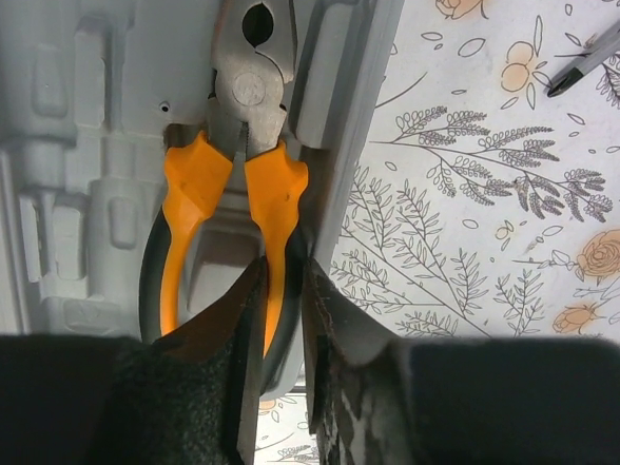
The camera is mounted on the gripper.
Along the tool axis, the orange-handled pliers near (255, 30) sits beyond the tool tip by 3.2 centimeters.
